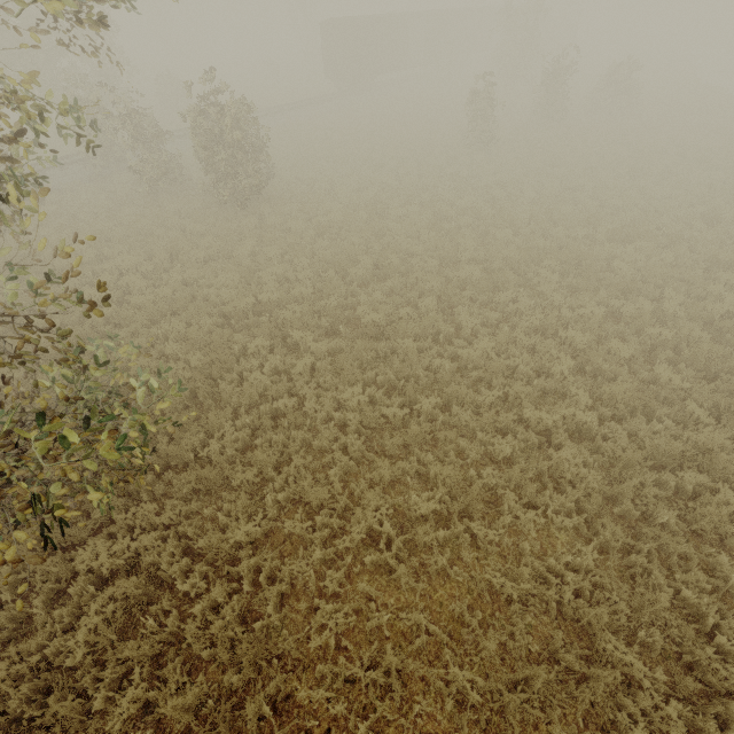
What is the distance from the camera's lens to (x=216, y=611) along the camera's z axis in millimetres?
5465

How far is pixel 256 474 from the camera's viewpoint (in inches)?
262

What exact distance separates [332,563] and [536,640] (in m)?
3.07

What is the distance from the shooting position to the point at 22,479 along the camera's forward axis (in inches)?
116

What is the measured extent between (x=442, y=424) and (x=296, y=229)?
1014cm

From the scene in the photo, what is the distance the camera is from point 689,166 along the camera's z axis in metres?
17.4

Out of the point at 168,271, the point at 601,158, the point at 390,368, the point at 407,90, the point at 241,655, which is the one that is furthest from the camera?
the point at 407,90

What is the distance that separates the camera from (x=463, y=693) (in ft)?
15.1

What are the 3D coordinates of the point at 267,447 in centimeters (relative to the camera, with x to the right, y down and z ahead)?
(-193, 157, 713)

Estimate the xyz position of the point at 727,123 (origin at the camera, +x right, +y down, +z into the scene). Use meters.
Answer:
(21.25, -14.36, 21.62)

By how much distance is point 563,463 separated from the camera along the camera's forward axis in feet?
21.6

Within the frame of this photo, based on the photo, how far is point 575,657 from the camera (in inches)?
181

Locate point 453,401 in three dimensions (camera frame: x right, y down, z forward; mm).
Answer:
(1846, 746, 7824)

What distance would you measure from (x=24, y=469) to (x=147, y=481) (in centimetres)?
413

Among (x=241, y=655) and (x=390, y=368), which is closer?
(x=241, y=655)

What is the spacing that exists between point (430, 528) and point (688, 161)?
2256cm

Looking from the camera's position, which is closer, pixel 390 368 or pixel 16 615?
pixel 16 615

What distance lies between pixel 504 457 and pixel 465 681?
12.0 ft

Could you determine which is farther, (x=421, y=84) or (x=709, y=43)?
(x=709, y=43)

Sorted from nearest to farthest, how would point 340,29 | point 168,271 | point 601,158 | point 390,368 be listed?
point 390,368
point 168,271
point 601,158
point 340,29

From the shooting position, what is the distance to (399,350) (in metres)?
8.84

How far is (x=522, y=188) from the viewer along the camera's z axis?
1641 centimetres

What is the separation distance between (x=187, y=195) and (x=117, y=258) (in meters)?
6.10
